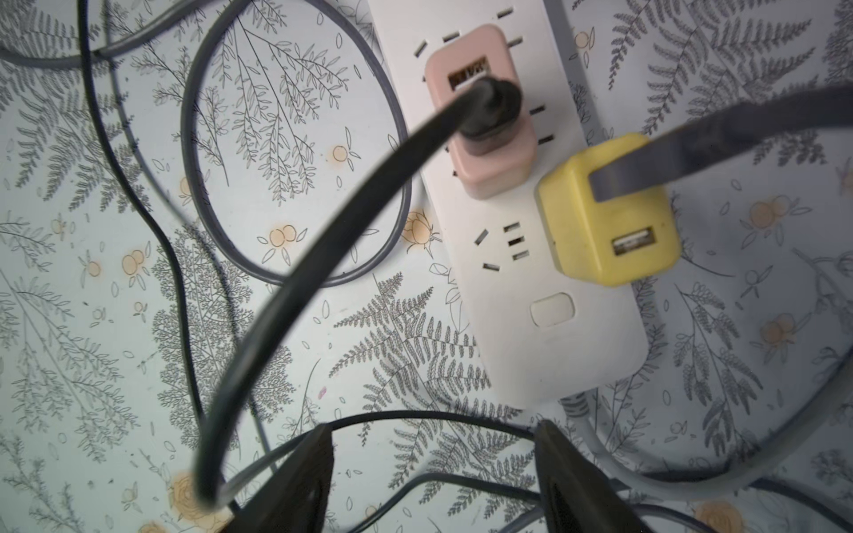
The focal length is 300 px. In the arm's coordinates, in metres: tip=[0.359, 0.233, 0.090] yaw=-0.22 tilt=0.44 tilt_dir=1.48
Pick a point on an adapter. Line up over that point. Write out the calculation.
Adapter: at (493, 154)
Spot straight below the gripper: (440, 359)
Error right in the image ≈ 0.018 m
Error up in the image ≈ 0.083 m
Image right, in the arm's axes = (cos(yaw), sin(yaw)) = (cos(-0.22), sin(-0.22)) = (0.976, -0.218)
Image up, in the arm's axes = (-sin(yaw), cos(yaw)) = (0.218, 0.976)
Move = error right × image right + error up × image up = 0.018 × (0.976, -0.218) + 0.083 × (0.218, 0.976) = (0.036, 0.077) m
Goal = tip + move = (0.359, 0.233) + (0.036, 0.077) = (0.395, 0.310) m
Length of the move = √(0.036² + 0.077²) = 0.085 m
Lined up already (within 0.02 m)? 0.085 ≥ 0.02, so no
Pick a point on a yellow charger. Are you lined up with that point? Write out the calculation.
Yellow charger: at (614, 239)
Spot straight below the gripper: (440, 359)
Error right in the image ≈ 0.054 m
Error up in the image ≈ 0.059 m
Image right, in the arm's axes = (cos(yaw), sin(yaw)) = (cos(-0.22), sin(-0.22)) = (0.976, -0.218)
Image up, in the arm's axes = (-sin(yaw), cos(yaw)) = (0.218, 0.976)
Move = error right × image right + error up × image up = 0.054 × (0.976, -0.218) + 0.059 × (0.218, 0.976) = (0.066, 0.046) m
Goal = tip + move = (0.359, 0.233) + (0.066, 0.046) = (0.425, 0.279) m
Length of the move = √(0.066² + 0.046²) = 0.080 m
Lined up (within 0.02 m)? 0.080 ≥ 0.02, so no
